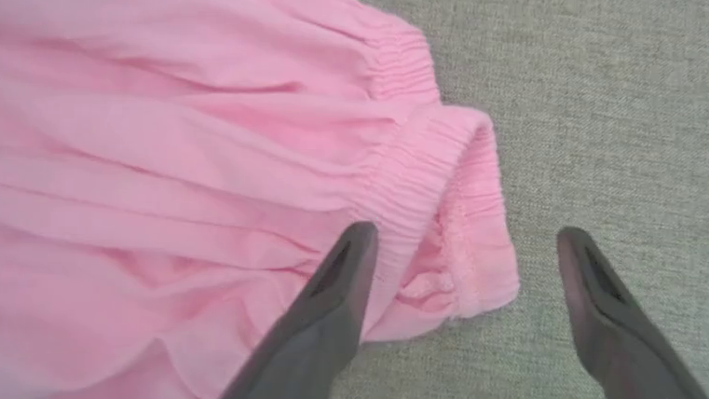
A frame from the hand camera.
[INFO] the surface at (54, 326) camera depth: 6 inches
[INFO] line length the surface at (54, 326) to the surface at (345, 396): 3 inches
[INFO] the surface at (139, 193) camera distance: 6 inches
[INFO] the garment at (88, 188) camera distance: 6 inches
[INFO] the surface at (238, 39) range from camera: 6 inches
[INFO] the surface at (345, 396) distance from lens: 5 inches
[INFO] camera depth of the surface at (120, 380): 6 inches
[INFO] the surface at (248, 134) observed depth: 5 inches
